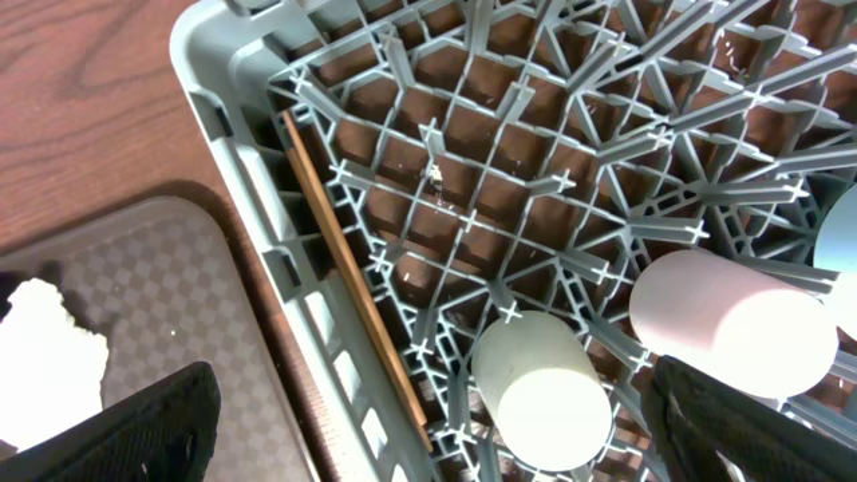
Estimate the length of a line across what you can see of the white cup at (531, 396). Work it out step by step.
Physical size: about 6.0 cm
Opposite edges: (492, 417), (592, 366)
Size in pixels = sqrt((592 - 492)^2 + (417 - 366)^2) = 112 px
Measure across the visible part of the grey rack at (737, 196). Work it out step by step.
Physical size: about 35.3 cm
Opposite edges: (252, 240), (813, 240)
Size in pixels = 813 - 252 = 561 px
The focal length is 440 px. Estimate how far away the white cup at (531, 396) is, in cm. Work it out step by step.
Depth = focal length * physical size / size in pixels = 440 * 6.0 / 112 = 23.6 cm
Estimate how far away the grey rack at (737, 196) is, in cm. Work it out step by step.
Depth = focal length * physical size / size in pixels = 440 * 35.3 / 561 = 27.7 cm
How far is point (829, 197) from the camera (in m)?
0.284
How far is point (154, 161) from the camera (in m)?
0.340
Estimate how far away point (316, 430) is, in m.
0.340
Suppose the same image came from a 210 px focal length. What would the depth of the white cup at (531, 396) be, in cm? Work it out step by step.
Depth = focal length * physical size / size in pixels = 210 * 6.0 / 112 = 11.2 cm
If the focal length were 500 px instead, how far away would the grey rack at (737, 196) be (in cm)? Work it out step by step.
Depth = focal length * physical size / size in pixels = 500 * 35.3 / 561 = 31.5 cm
